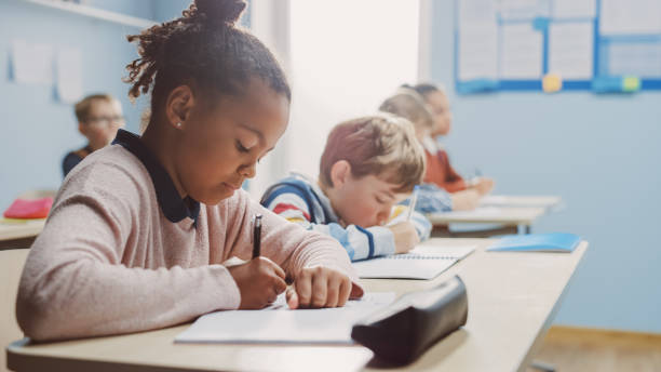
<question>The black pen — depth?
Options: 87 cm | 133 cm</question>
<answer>133 cm</answer>
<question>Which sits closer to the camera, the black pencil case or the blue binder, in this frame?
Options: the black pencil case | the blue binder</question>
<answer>the black pencil case</answer>
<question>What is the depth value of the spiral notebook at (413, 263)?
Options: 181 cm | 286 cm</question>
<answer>181 cm</answer>
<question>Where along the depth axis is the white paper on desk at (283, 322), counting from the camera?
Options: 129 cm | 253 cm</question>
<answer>129 cm</answer>
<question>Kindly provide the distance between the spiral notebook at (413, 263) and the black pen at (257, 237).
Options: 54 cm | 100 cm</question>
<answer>54 cm</answer>
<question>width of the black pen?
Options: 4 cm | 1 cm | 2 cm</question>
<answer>1 cm</answer>
